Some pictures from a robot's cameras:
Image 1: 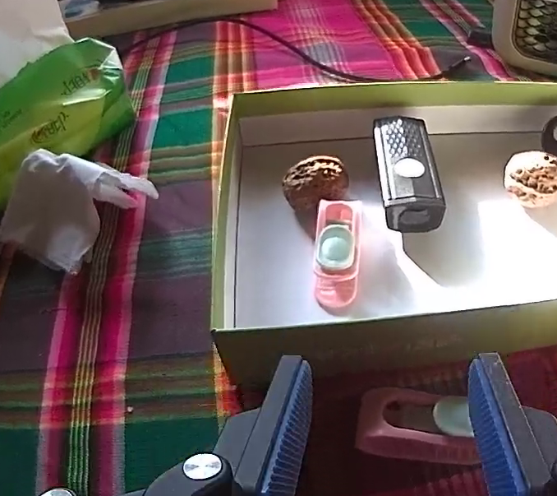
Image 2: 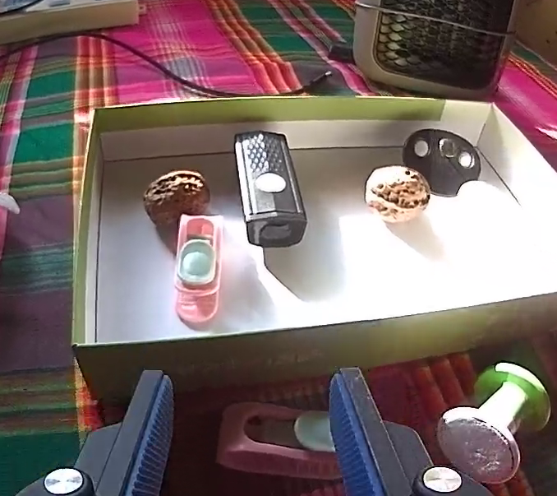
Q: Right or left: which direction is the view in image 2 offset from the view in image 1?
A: Right.
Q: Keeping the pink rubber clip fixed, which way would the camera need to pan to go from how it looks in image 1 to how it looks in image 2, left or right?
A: Right.
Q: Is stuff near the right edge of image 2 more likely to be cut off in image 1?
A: Yes.
